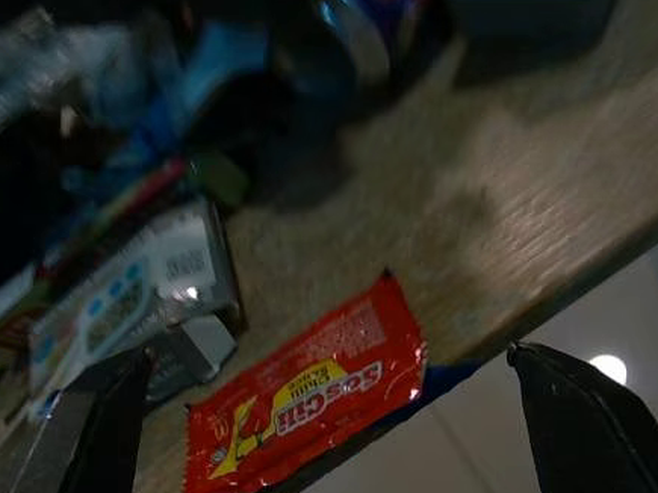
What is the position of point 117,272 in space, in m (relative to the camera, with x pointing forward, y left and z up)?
(0.235, 0.081, -0.010)

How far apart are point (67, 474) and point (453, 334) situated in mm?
109

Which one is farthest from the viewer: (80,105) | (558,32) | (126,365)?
(80,105)

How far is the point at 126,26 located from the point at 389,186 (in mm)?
117

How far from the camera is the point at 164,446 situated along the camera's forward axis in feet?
0.635

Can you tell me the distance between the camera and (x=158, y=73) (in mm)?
251

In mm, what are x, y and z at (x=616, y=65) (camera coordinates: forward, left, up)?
(185, -80, 51)

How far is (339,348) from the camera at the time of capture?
17.1 cm

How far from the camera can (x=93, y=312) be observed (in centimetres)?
23.0

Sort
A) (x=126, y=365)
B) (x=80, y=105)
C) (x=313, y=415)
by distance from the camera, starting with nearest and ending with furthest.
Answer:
(x=126, y=365) < (x=313, y=415) < (x=80, y=105)

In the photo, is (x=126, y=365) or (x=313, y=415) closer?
(x=126, y=365)

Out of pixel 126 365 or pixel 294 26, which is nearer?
pixel 126 365

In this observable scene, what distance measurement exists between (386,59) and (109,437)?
184 mm

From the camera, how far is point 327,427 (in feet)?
0.507

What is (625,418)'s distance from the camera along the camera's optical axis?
8.3 cm

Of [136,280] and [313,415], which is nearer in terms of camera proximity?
[313,415]

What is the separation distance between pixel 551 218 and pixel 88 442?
0.128 m

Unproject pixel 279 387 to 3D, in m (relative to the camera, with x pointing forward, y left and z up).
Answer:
(0.174, 0.014, -0.040)

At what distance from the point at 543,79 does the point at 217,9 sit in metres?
0.103

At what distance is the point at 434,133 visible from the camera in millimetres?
210

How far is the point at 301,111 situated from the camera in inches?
10.28

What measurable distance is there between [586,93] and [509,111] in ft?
0.072

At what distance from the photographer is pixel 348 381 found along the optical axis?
0.529ft
